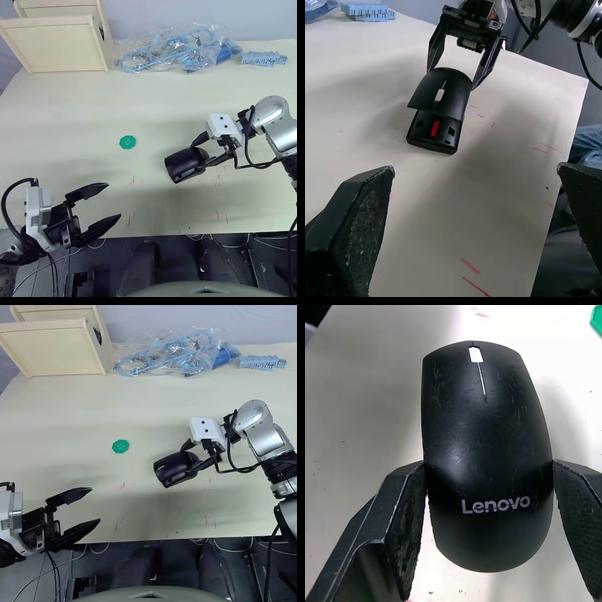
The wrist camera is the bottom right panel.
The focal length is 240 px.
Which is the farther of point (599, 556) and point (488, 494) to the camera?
point (488, 494)

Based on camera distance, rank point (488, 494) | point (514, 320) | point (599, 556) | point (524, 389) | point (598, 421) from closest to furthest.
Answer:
1. point (599, 556)
2. point (488, 494)
3. point (524, 389)
4. point (598, 421)
5. point (514, 320)

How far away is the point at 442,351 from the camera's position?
4.96 inches

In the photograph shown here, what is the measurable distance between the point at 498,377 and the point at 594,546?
0.079 meters

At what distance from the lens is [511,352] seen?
129 mm

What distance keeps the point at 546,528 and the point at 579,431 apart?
96mm

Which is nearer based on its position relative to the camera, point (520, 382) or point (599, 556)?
point (599, 556)

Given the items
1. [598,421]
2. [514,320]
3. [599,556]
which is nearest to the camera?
[599,556]

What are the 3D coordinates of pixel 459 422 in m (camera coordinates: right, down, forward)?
(0.003, -0.013, 0.101)

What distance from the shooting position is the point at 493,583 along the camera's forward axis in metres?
0.126

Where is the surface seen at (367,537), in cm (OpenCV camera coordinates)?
(-2.1, 2.0, 6.0)

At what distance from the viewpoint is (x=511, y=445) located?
0.315 ft

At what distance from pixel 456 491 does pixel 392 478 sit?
1.00 inches

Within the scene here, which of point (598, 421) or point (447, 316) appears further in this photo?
point (447, 316)

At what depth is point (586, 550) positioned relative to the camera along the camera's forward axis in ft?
0.229

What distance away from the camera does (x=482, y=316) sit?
21.0 centimetres

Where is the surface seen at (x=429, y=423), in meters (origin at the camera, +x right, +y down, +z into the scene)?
(-0.010, -0.013, 0.109)

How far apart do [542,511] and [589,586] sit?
0.031m

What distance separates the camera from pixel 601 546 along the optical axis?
0.205 ft

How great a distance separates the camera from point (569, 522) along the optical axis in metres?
0.084

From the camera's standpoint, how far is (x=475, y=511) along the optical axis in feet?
0.293

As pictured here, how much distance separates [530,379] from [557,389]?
6.7 cm

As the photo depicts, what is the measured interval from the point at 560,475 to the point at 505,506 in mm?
26
